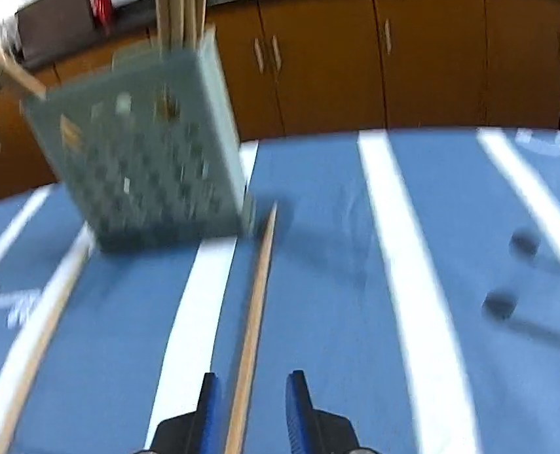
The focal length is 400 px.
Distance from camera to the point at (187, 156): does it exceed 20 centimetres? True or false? true
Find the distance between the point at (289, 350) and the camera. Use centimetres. Close to 20.8 centimetres.
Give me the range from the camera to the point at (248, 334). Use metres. About 0.214 metres from the camera.
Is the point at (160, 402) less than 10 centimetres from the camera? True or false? false
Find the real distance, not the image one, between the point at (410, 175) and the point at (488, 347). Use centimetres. The distance is about 18.4 centimetres.
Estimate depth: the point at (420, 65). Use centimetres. Maybe 131.5 centimetres.
